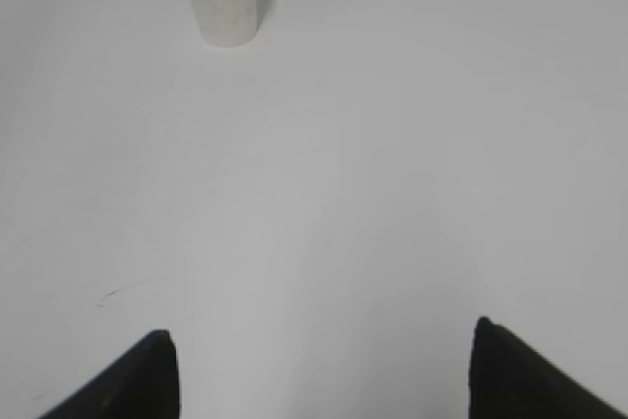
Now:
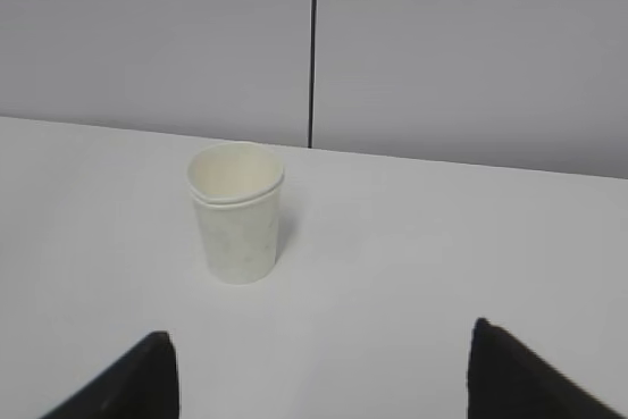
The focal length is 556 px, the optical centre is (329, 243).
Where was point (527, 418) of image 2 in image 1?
on the gripper
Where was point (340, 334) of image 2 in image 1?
[314, 78]
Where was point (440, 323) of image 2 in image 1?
[394, 64]
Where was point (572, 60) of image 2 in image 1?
out of view
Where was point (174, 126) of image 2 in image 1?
out of view
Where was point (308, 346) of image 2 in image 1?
[290, 88]
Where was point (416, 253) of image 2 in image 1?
[376, 13]
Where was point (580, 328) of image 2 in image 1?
[507, 60]
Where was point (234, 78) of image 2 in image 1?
out of view
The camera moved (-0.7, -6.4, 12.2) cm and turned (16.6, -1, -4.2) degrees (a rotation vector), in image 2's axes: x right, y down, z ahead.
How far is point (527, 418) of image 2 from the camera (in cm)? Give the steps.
In image 1: it moves with the camera, so can't triangulate
Estimated depth: about 9.2 cm
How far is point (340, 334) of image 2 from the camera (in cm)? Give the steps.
In image 1: (314, 78)
Lens distortion: small
Without the rotation = (314, 78) rotated by (-16.6, 1, 4.2) degrees = (330, 243)
Parallax in y = 243 - 334 = -91 px
Pixels from centre = 243 - 243 = 0 px
Depth = (focal length * move down - pixels from centre * move ahead) / parallax = (556 * (-6.4) - 0 * 12.2) / (-91) = (-3558.4 - 0) / (-91) = -3558.4 / (-91) = 39.1 cm
